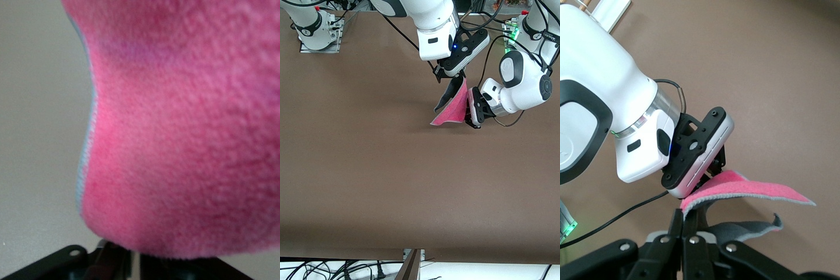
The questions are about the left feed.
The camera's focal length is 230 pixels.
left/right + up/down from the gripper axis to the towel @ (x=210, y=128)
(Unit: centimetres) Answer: The move is 2.7 centimeters to the right and 7.4 centimeters up.
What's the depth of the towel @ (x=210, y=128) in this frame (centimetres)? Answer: Maybe 6.6 centimeters.
